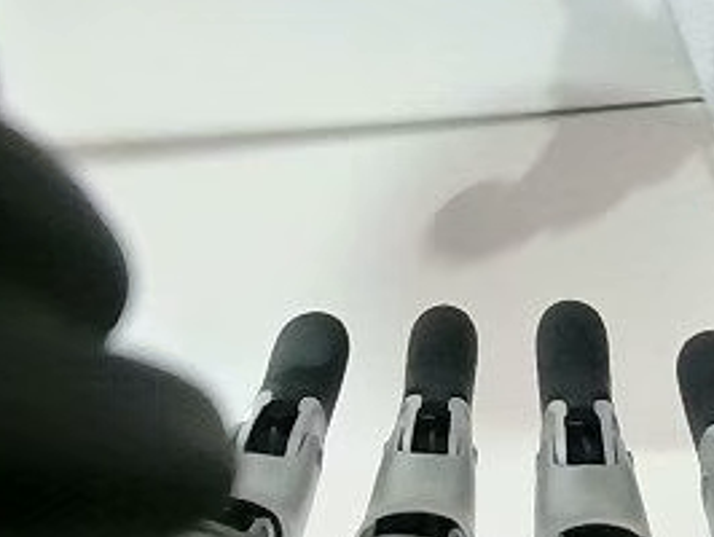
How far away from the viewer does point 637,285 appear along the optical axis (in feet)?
0.996

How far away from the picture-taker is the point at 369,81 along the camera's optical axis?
0.227 metres

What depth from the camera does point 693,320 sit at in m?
0.332

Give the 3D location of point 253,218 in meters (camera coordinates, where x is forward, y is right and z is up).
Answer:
(0.179, -0.022, 0.010)

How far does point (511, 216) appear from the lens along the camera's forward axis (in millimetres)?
256

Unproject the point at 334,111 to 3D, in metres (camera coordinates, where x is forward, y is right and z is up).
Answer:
(0.211, -0.005, 0.040)

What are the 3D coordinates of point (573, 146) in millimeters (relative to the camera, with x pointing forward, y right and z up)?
(305, 83, 47)

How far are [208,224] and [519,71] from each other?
164 millimetres

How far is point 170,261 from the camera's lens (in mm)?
160

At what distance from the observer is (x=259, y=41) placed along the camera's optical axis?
0.661ft

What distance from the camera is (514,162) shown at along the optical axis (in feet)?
0.878

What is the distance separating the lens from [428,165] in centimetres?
23.3

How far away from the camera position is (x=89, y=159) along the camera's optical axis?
0.158m
